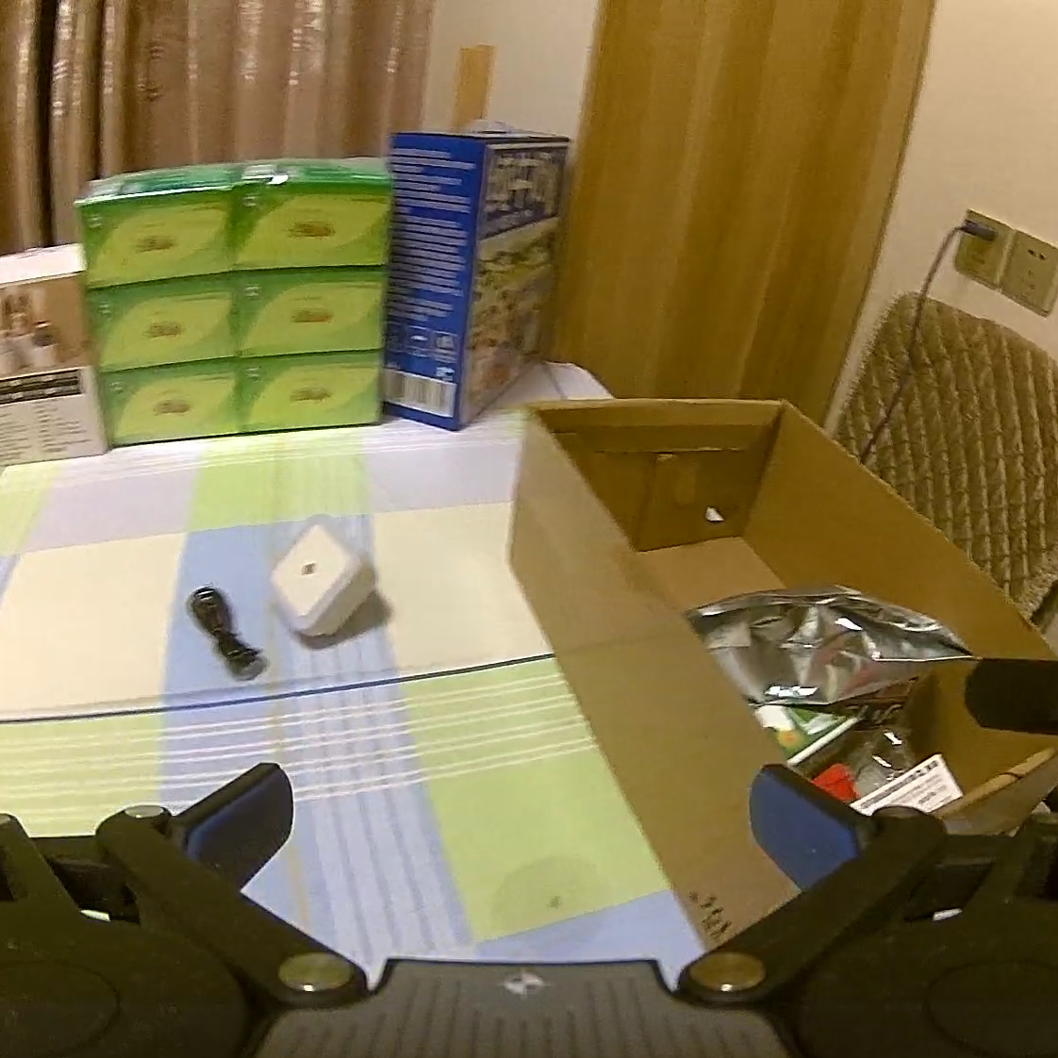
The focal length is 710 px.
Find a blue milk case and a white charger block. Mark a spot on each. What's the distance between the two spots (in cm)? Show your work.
Blue milk case: at (473, 275), depth ~ 55.8 cm
White charger block: at (322, 587), depth ~ 41.3 cm
Gap across the image ~ 28.1 cm
Depth gap = 55.8 - 41.3 = 14.5 cm
Straight-line distance = sqrt(gap across the image**2 + depth gap**2) = sqrt(28.1**2 + 14.5**2) = 31.6 cm
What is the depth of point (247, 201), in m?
0.461
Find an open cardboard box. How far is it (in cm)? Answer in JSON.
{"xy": [610, 603], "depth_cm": 34.8}
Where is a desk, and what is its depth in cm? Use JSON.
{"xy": [91, 603], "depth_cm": 42.3}
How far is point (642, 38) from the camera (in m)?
0.570
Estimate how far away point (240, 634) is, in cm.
42.5
